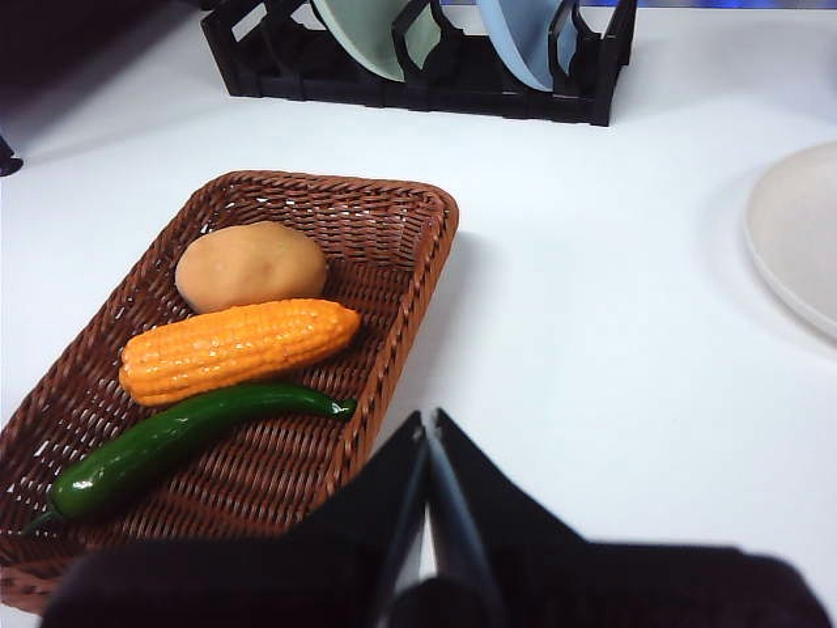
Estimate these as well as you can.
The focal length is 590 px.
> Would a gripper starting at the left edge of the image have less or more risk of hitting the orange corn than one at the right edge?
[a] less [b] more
b
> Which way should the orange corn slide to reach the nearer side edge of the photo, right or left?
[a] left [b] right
a
